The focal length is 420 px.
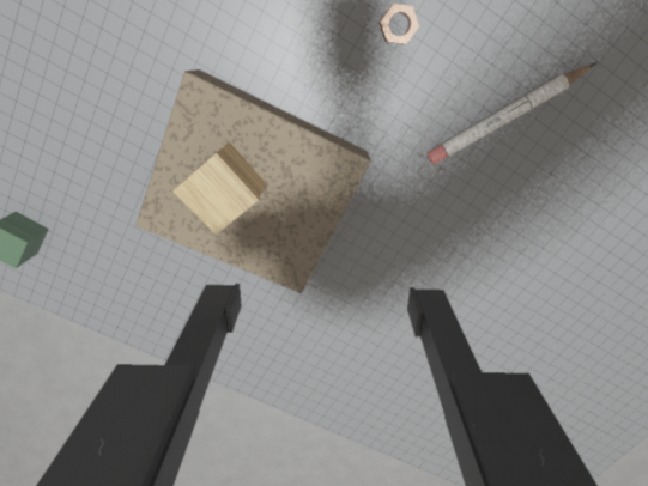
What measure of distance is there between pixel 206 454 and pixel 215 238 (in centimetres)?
173.2

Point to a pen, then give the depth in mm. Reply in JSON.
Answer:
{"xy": [507, 114], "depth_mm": 259}

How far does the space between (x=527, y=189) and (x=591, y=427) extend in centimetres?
24.8

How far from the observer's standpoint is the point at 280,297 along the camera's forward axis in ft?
1.064

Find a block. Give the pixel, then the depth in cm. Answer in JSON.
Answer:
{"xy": [14, 240], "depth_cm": 27.8}

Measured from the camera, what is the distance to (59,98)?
0.264 metres

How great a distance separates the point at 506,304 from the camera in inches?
12.87

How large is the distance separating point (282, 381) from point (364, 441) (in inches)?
4.05

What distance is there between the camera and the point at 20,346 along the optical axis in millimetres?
1488

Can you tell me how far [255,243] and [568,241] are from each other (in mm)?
226

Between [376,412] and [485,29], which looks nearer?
[485,29]

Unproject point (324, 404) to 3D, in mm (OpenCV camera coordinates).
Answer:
(0, 143, 370)

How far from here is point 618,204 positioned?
0.960 feet

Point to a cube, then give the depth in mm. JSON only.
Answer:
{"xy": [222, 188], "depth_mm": 222}

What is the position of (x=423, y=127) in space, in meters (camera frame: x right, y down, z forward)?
(0.065, -0.076, 0.271)

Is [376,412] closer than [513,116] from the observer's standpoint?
No

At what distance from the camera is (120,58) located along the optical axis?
25.4 centimetres

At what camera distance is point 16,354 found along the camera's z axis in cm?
150.3

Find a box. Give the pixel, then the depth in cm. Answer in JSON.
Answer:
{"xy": [279, 156], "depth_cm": 24.8}

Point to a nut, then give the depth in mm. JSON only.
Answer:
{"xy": [410, 18], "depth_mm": 236}

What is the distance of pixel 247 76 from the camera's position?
258 mm
